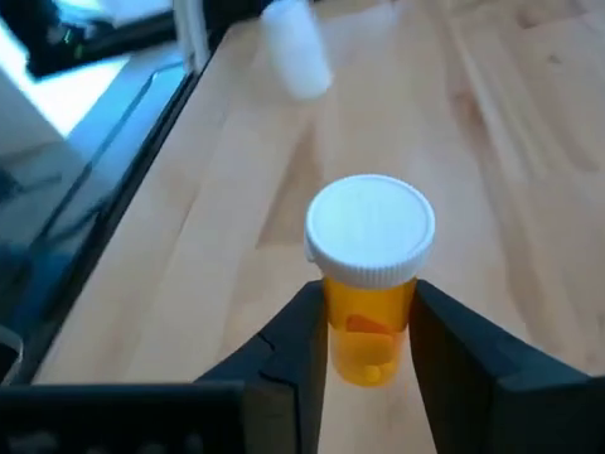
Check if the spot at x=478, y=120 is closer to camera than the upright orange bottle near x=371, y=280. nope
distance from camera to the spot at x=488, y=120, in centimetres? roughly 22.0 centimetres
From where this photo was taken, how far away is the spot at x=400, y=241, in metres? roughly 0.076 metres
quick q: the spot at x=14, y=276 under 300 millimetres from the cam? yep
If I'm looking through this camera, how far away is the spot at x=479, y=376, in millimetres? roughly 61 millimetres
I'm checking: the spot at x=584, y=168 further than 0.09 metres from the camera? yep
